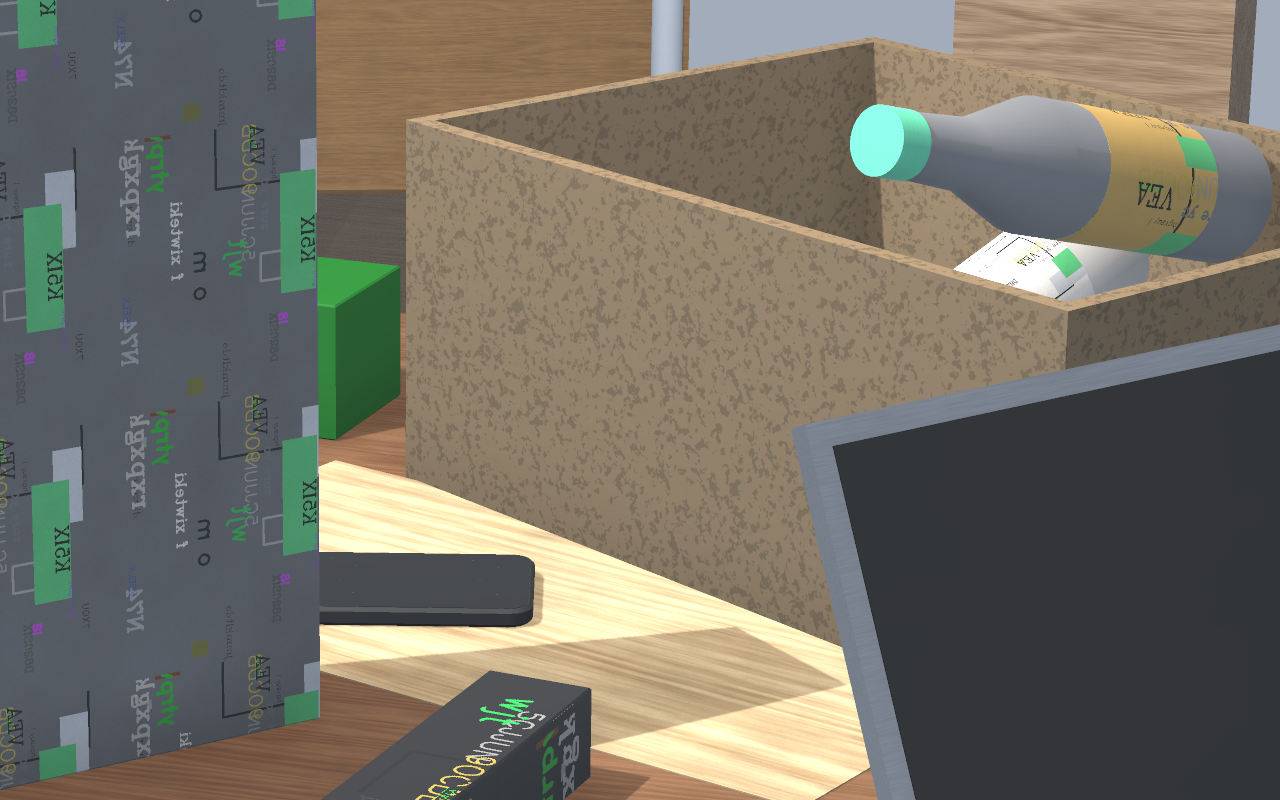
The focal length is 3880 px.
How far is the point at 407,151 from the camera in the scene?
1754 millimetres

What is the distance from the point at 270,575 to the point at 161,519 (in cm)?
5.5

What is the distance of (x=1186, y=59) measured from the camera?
9.794 feet

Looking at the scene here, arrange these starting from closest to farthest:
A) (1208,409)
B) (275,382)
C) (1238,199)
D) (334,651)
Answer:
(1208,409) → (275,382) → (334,651) → (1238,199)

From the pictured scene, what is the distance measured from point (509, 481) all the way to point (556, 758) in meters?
0.330

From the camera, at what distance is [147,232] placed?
4.642ft

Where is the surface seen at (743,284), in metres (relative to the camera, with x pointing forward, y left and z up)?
(1.602, -0.043, 0.048)

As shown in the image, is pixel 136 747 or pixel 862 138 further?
pixel 862 138

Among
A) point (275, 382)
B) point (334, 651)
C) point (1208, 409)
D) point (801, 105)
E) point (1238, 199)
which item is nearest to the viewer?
point (1208, 409)

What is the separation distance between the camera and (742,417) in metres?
1.618

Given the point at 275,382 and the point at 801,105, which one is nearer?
the point at 275,382

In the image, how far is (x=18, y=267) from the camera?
4.557 feet

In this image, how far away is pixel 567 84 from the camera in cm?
346.6

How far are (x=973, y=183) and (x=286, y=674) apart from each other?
0.363m

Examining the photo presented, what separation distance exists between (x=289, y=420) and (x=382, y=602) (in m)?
0.166

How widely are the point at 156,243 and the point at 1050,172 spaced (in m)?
0.416

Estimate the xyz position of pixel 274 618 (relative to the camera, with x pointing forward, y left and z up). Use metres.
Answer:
(1.490, 0.140, -0.084)

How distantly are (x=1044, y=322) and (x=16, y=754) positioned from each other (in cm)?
42.0

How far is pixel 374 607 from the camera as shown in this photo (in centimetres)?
161.0

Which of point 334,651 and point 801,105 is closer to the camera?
point 334,651

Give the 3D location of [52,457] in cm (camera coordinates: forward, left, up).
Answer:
(141.7, 21.5, -2.1)

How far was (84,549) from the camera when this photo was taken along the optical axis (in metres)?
1.434

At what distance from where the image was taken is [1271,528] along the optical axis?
1378 millimetres
